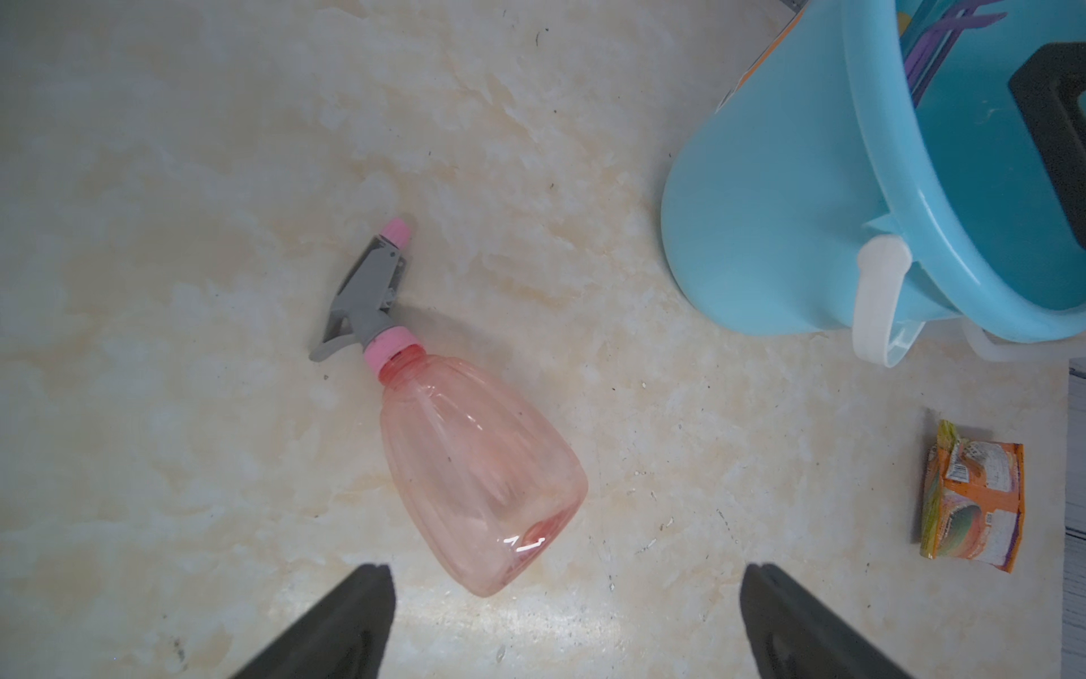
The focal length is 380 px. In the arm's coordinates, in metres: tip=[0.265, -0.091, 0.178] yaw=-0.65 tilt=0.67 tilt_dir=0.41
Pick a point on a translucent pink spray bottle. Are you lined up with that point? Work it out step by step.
Translucent pink spray bottle: pixel (476, 471)
Going straight down, the gripper lands at: (486, 492)
Gap right in the image ≈ -0.004 m
Gap up in the image ≈ 0.009 m
Image right, in the arm's axes = (cos(yaw), sin(yaw)) = (cos(-0.65), sin(-0.65)) = (0.796, -0.605)
Image up, in the arm's axes = (-sin(yaw), cos(yaw)) = (0.605, 0.796)
Move = gap right * image right + gap up * image up = -0.004 * (0.796, -0.605) + 0.009 * (0.605, 0.796) = (0.002, 0.010) m
Target = tip + move = (0.265, -0.091) + (0.002, 0.010) = (0.267, -0.081) m
Distance to move = sqrt(0.002^2 + 0.010^2) = 0.010 m
Lined up (within 0.02 m)? 0.010 < 0.02, so yes
